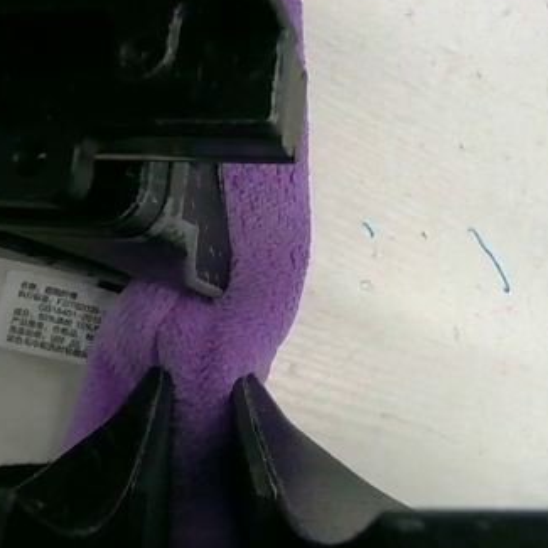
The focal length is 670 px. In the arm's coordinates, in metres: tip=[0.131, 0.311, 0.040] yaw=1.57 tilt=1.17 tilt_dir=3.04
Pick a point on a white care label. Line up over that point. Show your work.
White care label: at (51, 312)
Where the gripper would land: (202, 387)
Error right in the picture ≈ -0.034 m
Error up in the picture ≈ 0.022 m
Picture right, in the arm's axes = (cos(yaw), sin(yaw)) = (cos(1.57), sin(1.57)) = (0.001, 1.000)
Picture up, in the arm's axes = (-sin(yaw), cos(yaw)) = (-1.000, 0.001)
Move = error right × picture right + error up × picture up = -0.034 × (0.001, 1.000) + 0.022 × (-1.000, 0.001) = (-0.022, -0.034) m
Target = tip + move = (0.131, 0.311) + (-0.022, -0.034) = (0.109, 0.277) m
Distance to move = √((-0.022)² + (-0.034)²) = 0.040 m
Lined up to begin with (within 0.02 m)? 0.040 ≥ 0.02, so no
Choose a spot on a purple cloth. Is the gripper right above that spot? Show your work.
Purple cloth: at (208, 343)
Where the gripper would land: (202, 387)
Error right in the picture ≈ -0.004 m
Error up in the picture ≈ 0.005 m
Picture right, in the arm's axes = (cos(yaw), sin(yaw)) = (cos(1.57), sin(1.57)) = (0.001, 1.000)
Picture up, in the arm's axes = (-sin(yaw), cos(yaw)) = (-1.000, 0.001)
Move = error right × picture right + error up × picture up = -0.004 × (0.001, 1.000) + 0.005 × (-1.000, 0.001) = (-0.005, -0.004) m
Target = tip + move = (0.131, 0.311) + (-0.005, -0.004) = (0.126, 0.307) m
Distance to move = √((-0.005)² + (-0.004)²) = 0.006 m
Lined up (within 0.02 m)? 0.006 < 0.02, so yes
